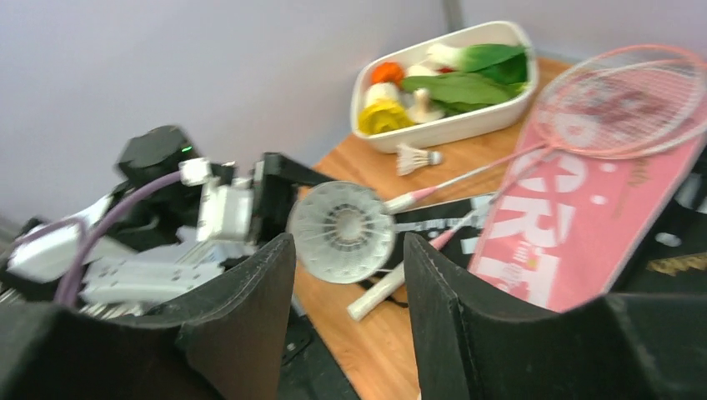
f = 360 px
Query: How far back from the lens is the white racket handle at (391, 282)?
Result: about 0.566 metres
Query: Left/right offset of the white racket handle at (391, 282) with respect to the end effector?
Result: 0.071 metres to the right
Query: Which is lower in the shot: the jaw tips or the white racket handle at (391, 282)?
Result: the white racket handle at (391, 282)
